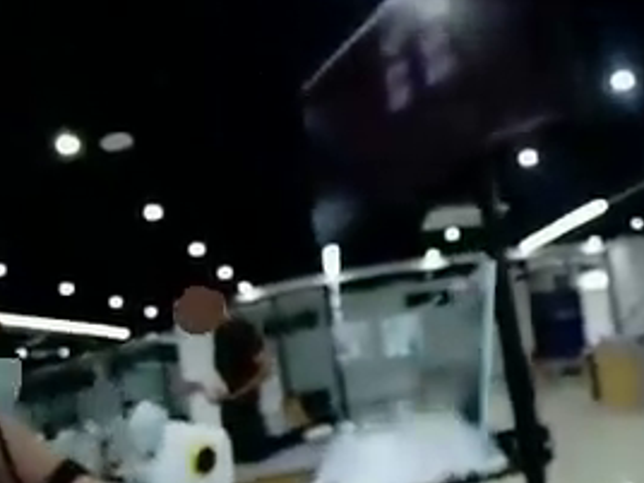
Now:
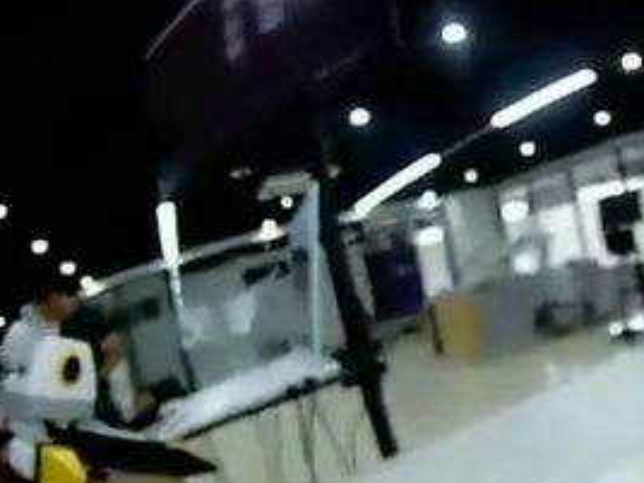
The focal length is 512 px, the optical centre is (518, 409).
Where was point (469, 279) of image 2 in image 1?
[632, 330]
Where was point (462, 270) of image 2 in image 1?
[625, 320]
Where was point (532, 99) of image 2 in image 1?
out of view
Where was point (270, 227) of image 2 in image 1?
[433, 256]
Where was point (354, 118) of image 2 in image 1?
[522, 159]
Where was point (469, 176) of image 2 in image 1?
[635, 224]
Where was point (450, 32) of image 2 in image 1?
[618, 79]
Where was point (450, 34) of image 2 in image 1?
[618, 81]
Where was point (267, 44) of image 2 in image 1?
[437, 95]
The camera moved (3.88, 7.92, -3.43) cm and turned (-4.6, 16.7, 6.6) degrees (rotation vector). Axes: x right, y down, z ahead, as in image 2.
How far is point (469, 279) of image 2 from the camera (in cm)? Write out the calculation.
In image 1: (632, 330)
Lens distortion: small
With the camera's turn undone = (632, 330) rotated by (4.6, -16.7, -6.6) degrees = (470, 285)
Disparity in y = 285 - 279 = 6 px, too small to triangulate
Depth by eye ≈ 581.4 cm
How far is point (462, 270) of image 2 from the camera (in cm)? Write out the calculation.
In image 1: (625, 320)
Lens distortion: small
With the camera's turn undone = (625, 320) rotated by (4.6, -16.7, -6.6) degrees = (462, 275)
Disparity in y = 275 - 270 = 5 px, too small to triangulate
Depth by eye ≈ 577.6 cm
